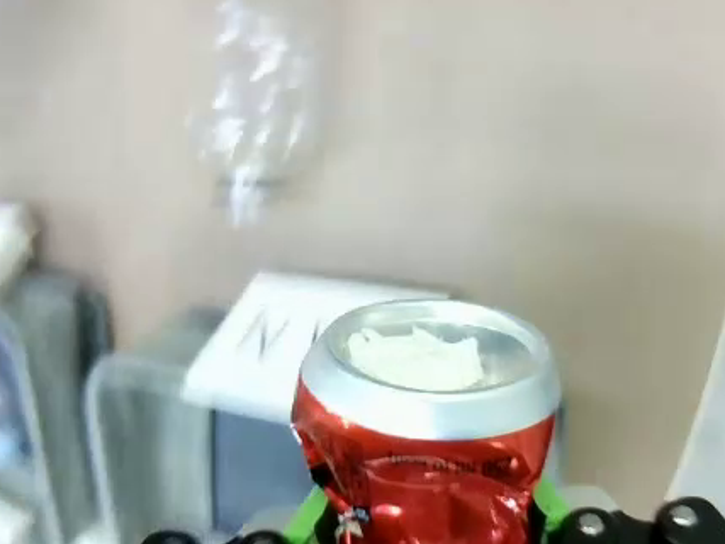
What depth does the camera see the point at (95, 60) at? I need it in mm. 436
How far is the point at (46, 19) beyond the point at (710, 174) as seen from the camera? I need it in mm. 127
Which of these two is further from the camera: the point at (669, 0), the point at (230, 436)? point at (230, 436)
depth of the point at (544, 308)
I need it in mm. 363
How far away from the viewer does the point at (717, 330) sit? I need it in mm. 330
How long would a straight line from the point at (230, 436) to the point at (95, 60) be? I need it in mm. 309
